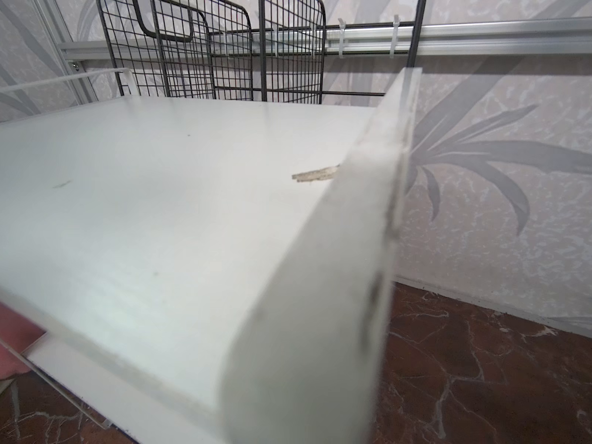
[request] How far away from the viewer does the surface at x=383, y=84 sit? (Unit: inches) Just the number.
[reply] 15.0
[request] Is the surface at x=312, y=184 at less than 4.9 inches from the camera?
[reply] yes
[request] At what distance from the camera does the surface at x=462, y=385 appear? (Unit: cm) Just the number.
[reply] 35.7
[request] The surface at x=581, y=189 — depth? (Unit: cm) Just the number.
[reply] 34.6
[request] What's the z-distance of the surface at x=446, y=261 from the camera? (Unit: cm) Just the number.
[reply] 48.3
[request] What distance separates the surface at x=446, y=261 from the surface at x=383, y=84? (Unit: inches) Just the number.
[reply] 12.9
